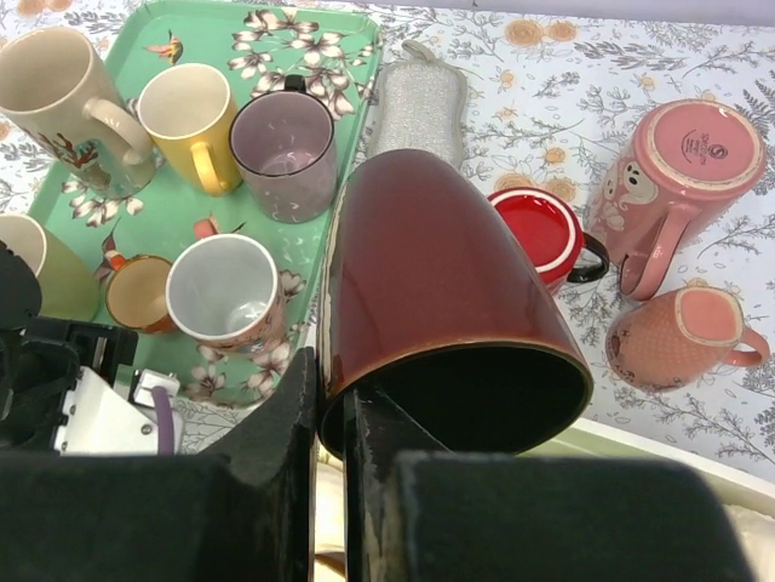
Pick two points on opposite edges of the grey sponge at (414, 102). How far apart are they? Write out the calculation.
Physical size ≈ 8.9 cm
Edges: (376, 97), (463, 109)
Size in the image = sqrt((463 - 376)^2 + (109 - 97)^2) = 88 px
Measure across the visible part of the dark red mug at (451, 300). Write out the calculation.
Physical size ≈ 5.7 cm
Edges: (321, 301), (552, 300)
Size in the image = sqrt((552 - 321)^2 + (301 - 300)^2) = 231 px
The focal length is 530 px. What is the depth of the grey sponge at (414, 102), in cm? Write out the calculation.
Distance from the camera = focal length * physical size / size in the image = 530 * 8.9 / 88 = 53.6 cm
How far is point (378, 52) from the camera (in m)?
0.569
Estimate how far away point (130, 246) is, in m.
0.511
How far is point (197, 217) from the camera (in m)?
0.515
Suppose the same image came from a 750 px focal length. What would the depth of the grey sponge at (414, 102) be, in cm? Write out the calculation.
Distance from the camera = focal length * physical size / size in the image = 750 * 8.9 / 88 = 75.9 cm
